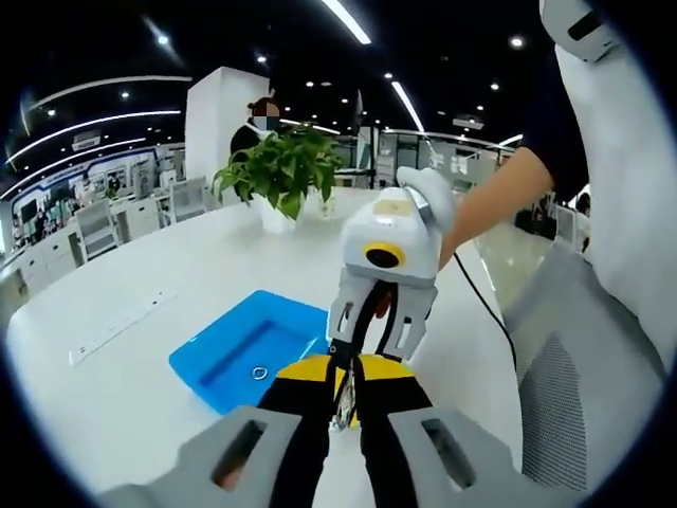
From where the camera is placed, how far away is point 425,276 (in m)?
0.153

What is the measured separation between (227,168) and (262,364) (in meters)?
0.583

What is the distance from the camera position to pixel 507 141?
13.574ft

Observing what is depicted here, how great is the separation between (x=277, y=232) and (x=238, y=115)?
3.103 meters

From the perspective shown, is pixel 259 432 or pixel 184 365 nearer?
pixel 259 432

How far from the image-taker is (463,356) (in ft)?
0.808

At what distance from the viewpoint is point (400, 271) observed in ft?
0.507

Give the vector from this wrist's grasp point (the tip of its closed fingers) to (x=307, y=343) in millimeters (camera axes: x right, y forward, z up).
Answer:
(-50, 157, -56)

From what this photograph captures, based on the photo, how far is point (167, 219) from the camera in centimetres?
199.8

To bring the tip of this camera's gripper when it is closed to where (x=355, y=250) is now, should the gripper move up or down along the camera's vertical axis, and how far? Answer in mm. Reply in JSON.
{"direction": "up", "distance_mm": 62}

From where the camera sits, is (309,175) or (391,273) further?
(309,175)

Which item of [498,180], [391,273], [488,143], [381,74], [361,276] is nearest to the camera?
[391,273]

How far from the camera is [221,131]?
246.8cm

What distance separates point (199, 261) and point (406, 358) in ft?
1.713

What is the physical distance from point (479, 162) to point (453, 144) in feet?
2.729

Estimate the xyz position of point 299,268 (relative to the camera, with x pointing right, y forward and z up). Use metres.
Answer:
(-0.093, 0.472, -0.028)

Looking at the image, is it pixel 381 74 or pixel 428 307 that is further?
pixel 381 74

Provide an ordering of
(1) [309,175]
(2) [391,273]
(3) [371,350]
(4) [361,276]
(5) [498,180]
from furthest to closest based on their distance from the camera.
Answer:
(1) [309,175] > (3) [371,350] > (5) [498,180] > (4) [361,276] > (2) [391,273]

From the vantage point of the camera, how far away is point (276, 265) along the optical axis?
0.481 metres

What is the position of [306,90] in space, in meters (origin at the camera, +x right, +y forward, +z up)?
(-0.755, 3.616, 3.357)

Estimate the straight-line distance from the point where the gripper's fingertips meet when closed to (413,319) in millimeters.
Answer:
71

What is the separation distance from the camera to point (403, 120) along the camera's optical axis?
186.24 inches

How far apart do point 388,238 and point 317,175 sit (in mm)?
504

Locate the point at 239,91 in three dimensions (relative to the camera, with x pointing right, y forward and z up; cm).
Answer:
(-156.9, 243.8, 247.5)

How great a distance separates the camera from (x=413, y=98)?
3.781 metres

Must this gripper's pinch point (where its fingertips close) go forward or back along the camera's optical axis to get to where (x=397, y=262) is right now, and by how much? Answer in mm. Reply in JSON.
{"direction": "forward", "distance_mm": 30}

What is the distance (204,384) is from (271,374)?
84 mm
